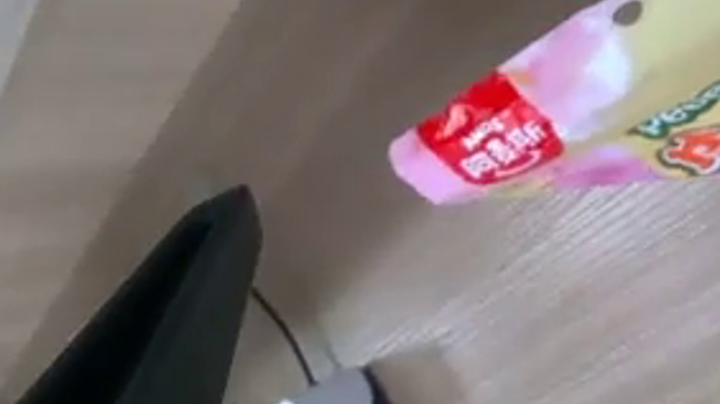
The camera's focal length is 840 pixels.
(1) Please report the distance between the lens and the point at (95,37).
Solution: approx. 23.1in
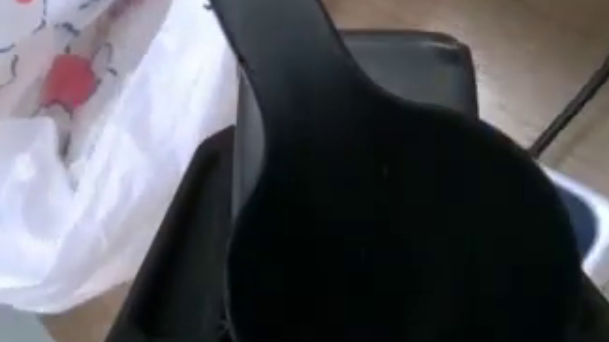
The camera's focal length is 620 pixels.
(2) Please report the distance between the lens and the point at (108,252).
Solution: approx. 9.7in
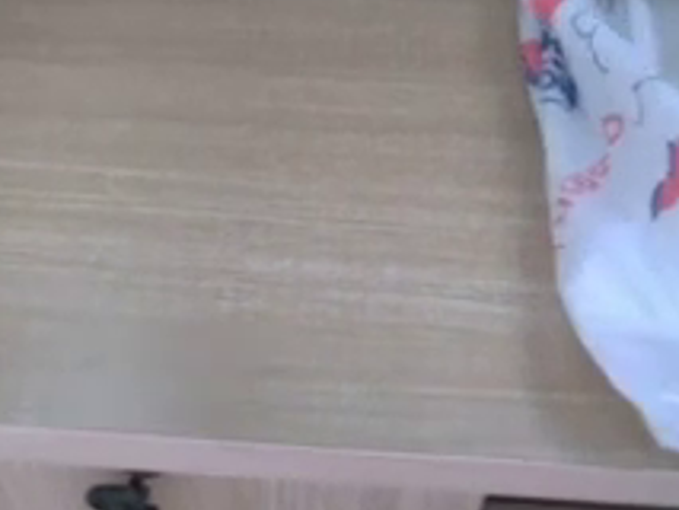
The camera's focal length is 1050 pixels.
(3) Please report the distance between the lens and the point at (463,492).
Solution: approx. 15.4in
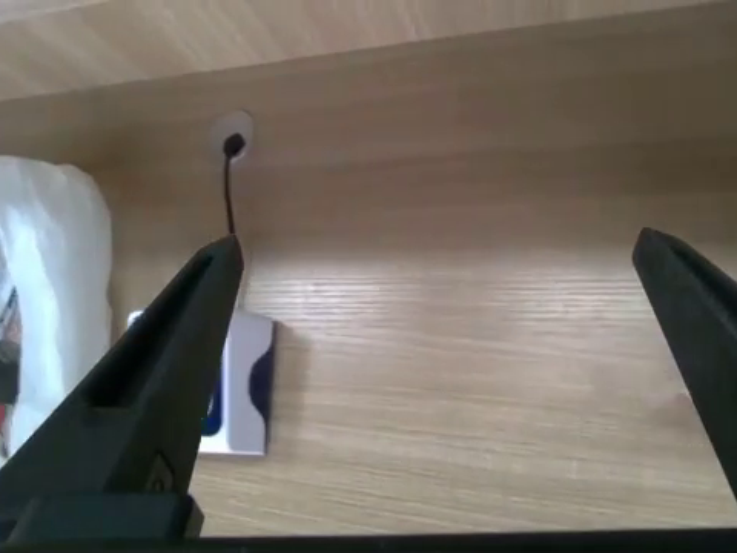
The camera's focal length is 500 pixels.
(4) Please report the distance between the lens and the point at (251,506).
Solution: approx. 15.8in
